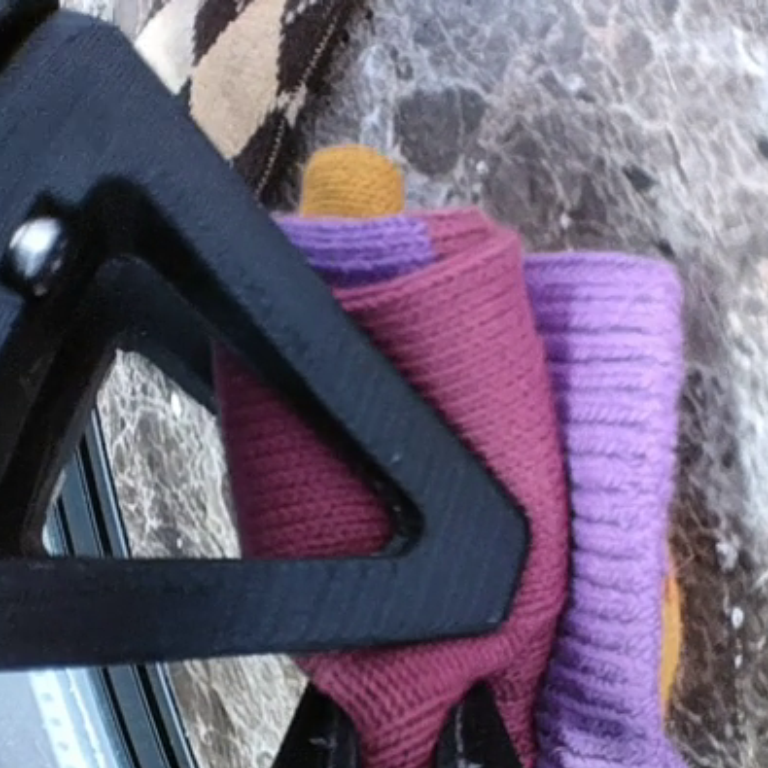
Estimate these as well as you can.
Determine whether the gripper is lined up with the fabric seen at 432,282 to a tolerance of 0.02 metres. Format: JSON
Answer:
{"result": false}
Forward distance along the gripper's pointing direction, fingertips to the fabric seen at 432,282, in m? Format: JSON
Answer:
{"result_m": 0.018}
